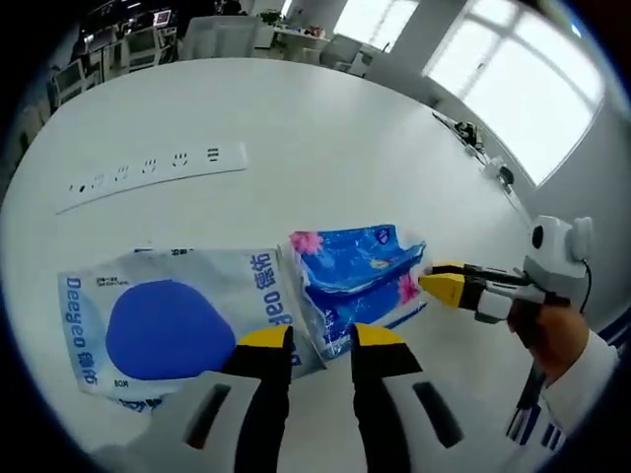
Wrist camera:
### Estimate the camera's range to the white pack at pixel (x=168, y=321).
~10.8 cm

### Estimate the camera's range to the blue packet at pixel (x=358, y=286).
~15.9 cm

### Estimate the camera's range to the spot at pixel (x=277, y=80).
~40.4 cm

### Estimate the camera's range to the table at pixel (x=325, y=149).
~29.1 cm

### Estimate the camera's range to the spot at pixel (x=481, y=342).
~20.6 cm

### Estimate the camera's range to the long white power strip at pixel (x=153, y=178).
~16.9 cm

